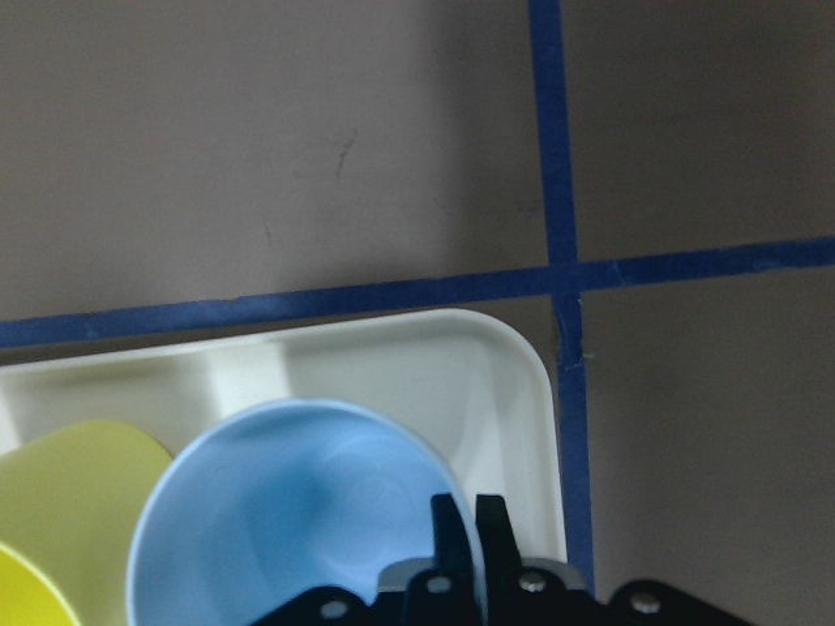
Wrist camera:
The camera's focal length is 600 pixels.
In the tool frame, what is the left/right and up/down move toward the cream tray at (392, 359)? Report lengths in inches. left by 0.9in; up by 1.4in
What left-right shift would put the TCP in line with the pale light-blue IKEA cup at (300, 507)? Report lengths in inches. left by 2.0in
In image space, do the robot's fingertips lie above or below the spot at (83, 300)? below
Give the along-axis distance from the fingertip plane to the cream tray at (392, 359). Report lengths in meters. ~0.060m
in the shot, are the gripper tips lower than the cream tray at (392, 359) yes
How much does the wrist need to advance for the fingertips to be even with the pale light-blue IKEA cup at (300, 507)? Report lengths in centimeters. ~3.6cm
